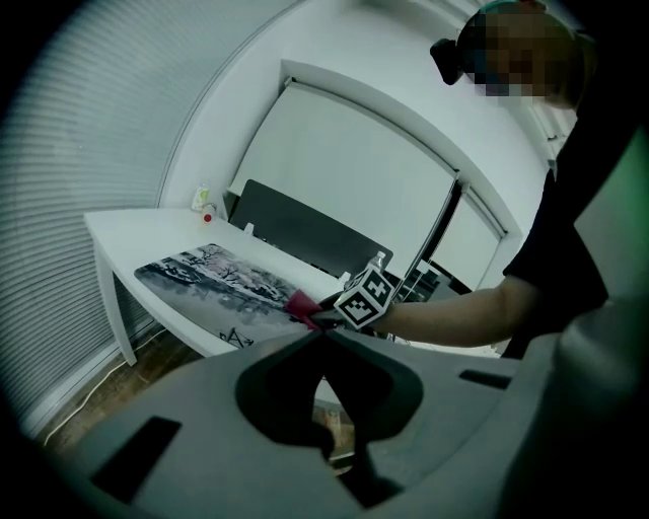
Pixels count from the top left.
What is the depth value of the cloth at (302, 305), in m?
0.36 m
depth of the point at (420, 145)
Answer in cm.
76 cm
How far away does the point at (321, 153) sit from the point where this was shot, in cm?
79 cm
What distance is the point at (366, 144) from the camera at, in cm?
78 cm
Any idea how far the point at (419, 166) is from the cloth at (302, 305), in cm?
105 cm
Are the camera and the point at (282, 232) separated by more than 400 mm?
Yes
